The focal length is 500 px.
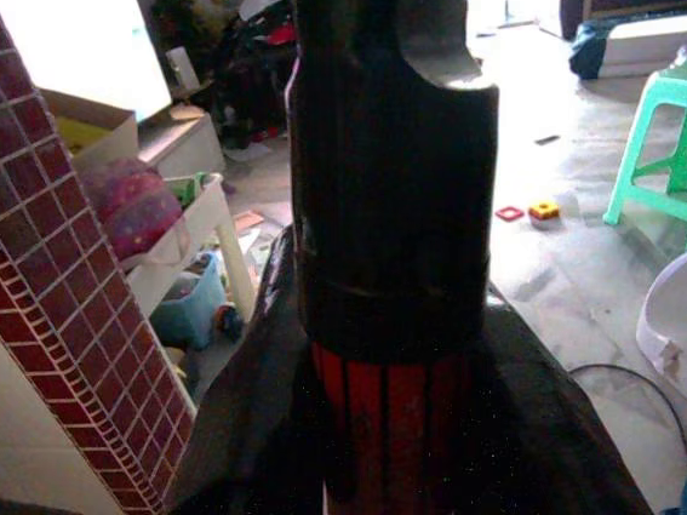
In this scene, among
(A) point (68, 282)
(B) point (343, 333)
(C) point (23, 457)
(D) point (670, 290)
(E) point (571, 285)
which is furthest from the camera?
(E) point (571, 285)

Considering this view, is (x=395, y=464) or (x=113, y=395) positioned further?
(x=113, y=395)

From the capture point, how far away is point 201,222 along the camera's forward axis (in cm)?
101.6

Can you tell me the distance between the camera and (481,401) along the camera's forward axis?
0.060 metres

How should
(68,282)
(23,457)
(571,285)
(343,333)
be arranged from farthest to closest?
(571,285), (23,457), (68,282), (343,333)

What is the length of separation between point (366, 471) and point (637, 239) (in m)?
1.376

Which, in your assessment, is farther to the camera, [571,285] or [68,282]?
[571,285]

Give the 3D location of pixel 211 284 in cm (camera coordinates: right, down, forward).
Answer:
(-32.0, 6.5, 119.2)

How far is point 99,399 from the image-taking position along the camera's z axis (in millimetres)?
633

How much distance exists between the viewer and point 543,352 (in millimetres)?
64

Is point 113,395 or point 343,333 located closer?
point 343,333

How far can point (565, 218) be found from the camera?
4.518ft

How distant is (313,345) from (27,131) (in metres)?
0.635

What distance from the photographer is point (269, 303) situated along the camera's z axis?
7.3 cm

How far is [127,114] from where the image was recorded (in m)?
1.038

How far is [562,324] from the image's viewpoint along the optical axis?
3.428 ft

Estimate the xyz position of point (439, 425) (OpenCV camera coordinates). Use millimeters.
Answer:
(12, 21, 62)

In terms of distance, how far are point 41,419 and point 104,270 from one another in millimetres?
214

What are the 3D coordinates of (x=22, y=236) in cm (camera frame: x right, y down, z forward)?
(-35.5, -2.3, 54.3)

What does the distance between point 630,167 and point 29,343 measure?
1305 mm

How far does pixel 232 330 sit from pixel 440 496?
3.758ft

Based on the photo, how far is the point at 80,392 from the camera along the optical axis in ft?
1.998

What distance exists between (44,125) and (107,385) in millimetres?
337
